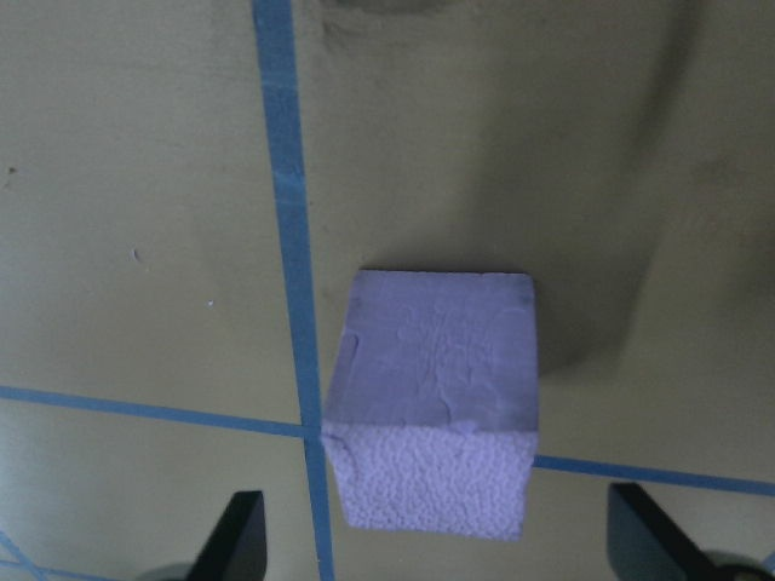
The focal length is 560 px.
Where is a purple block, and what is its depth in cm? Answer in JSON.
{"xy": [431, 416], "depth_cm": 14.2}
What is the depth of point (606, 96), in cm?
14.1
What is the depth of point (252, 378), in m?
0.238
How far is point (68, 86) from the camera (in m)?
0.159
